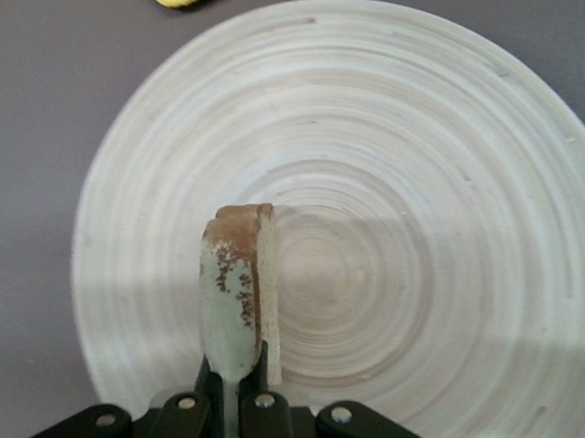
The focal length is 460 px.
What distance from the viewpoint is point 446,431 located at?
0.799 feet

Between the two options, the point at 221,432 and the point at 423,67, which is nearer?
the point at 221,432

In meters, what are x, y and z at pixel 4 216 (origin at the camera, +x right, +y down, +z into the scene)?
(-0.234, -0.002, 0.360)

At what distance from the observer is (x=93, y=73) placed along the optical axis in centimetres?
33.7

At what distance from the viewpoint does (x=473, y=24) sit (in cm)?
26.4

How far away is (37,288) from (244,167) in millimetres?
203

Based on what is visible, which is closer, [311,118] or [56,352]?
[311,118]

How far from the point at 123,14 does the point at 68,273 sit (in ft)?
0.653

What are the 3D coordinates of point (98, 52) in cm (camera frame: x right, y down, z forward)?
(-14.8, -12.6, 33.6)

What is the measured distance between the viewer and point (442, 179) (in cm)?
24.7

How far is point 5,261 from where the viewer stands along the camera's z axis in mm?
359

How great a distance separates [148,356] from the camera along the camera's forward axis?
0.955ft

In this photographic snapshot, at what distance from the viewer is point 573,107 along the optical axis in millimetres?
250

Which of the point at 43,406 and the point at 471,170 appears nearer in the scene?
the point at 471,170

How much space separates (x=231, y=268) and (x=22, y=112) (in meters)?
0.316

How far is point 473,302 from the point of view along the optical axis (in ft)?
0.801

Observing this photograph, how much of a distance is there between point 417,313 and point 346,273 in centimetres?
4.4
